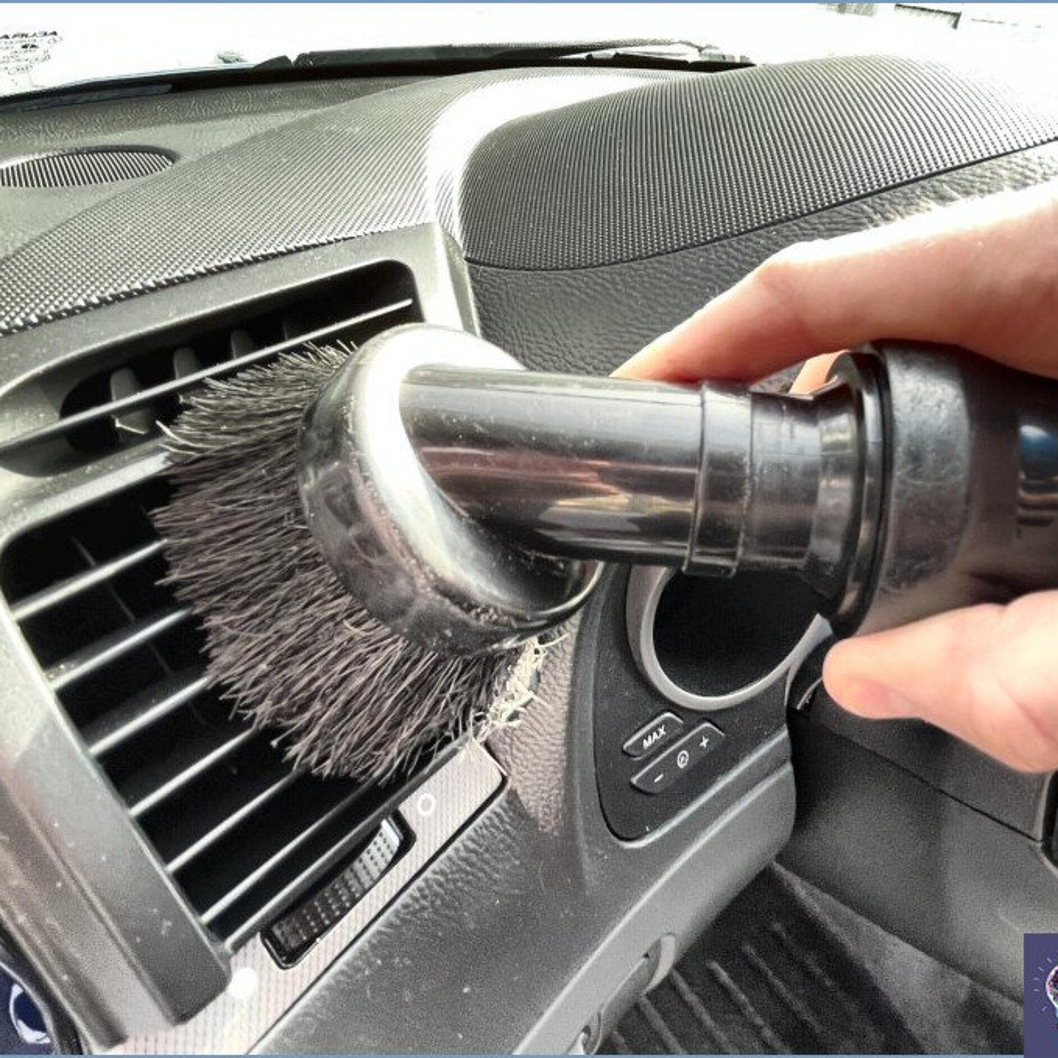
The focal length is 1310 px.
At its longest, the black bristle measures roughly 8 cm.
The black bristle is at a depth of 24 cm.
